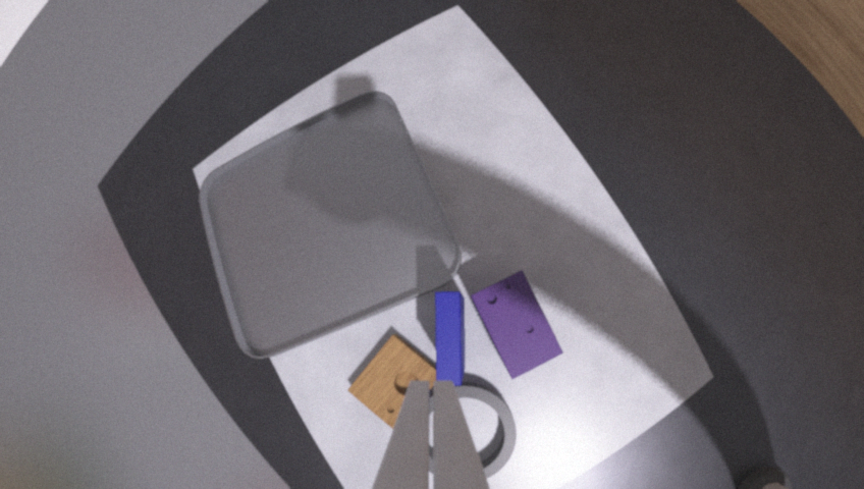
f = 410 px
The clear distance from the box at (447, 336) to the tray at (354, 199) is 12 mm.
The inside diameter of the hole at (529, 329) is 7 mm.
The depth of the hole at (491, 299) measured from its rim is 6 mm.
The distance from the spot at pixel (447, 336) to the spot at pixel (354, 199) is 200 mm.
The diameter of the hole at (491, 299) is 9 mm.
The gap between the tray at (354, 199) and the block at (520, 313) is 26 mm.
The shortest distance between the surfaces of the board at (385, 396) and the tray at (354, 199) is 25 mm.
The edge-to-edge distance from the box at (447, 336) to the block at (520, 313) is 7 mm.
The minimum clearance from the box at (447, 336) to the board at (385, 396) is 6 mm.
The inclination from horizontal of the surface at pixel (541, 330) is 0°.
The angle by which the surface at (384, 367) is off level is 0°.
